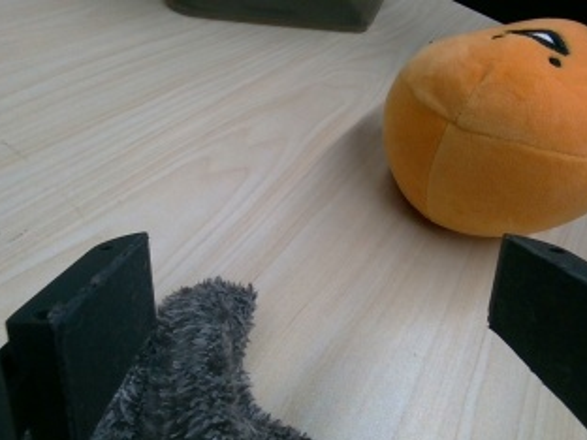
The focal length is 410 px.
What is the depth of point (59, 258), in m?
0.174
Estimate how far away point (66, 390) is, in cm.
6.1
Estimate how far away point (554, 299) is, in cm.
7.9
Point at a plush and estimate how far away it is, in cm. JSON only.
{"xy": [522, 115], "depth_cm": 16.4}
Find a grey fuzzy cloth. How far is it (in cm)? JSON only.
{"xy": [185, 408], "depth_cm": 10.9}
